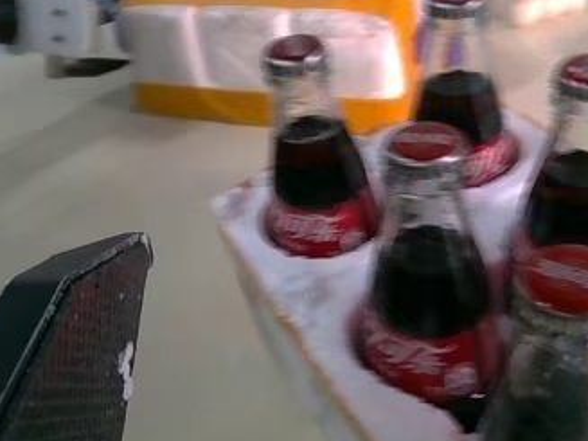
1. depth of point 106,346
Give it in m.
Roughly 0.083 m.
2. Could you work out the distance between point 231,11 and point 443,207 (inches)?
Roughly 13.9 in.
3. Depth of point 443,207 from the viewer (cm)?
Roughly 23.6 cm.
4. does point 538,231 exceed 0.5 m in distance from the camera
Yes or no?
No.
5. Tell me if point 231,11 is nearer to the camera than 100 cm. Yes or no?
Yes.
